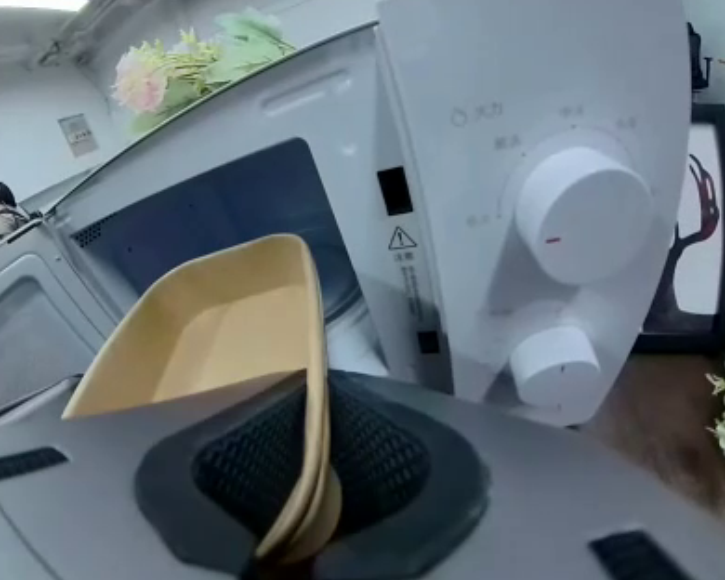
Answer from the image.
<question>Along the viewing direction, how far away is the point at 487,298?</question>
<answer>4.3in</answer>
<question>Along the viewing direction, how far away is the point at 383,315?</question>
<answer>6.9in</answer>
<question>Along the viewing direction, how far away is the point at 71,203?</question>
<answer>6.3in</answer>
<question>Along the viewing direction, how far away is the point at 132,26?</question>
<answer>75.3in</answer>
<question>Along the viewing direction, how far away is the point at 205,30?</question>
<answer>83.4in</answer>
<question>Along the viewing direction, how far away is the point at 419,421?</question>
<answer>3.2in</answer>
